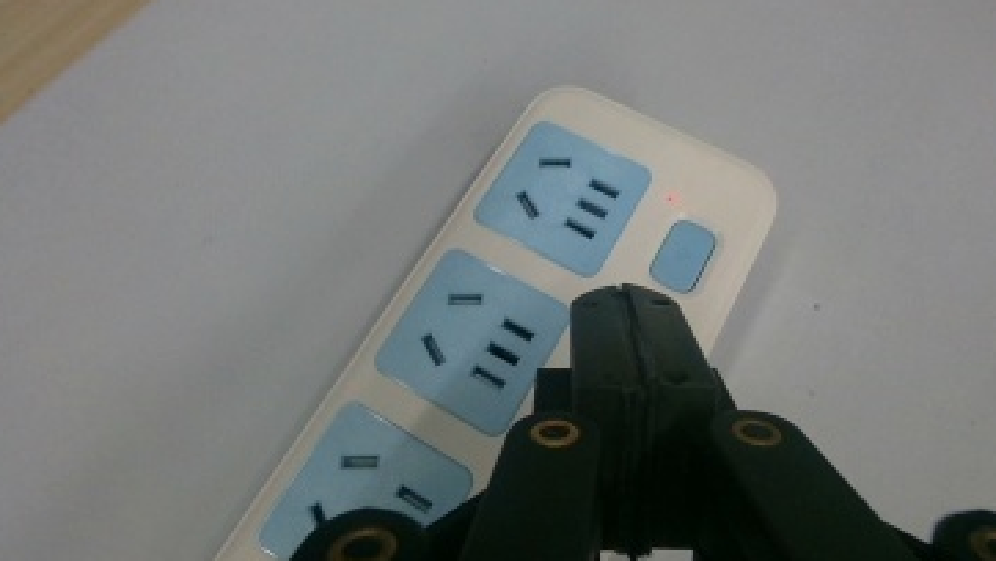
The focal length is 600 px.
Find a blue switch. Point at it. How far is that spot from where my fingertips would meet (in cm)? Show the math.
Where the fingertips would meet: pixel (615, 336), depth: about 11.4 cm
Blue switch: pixel (683, 254), depth: about 14.4 cm
Ahead = object depth - fingertip depth = 14.4 - 11.4 = 3.0 cm
Right of the fingertips: about 1.9 cm
Down from the fingertips: about -1.8 cm
Total distance = sqrt(ahead^2 + right^2 + down^2) = sqrt(3.0^2 + 1.9^2 + (-1.8)^2) = 4.0 cm
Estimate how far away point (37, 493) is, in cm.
15.3
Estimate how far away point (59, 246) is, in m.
0.177
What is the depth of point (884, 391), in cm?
16.1
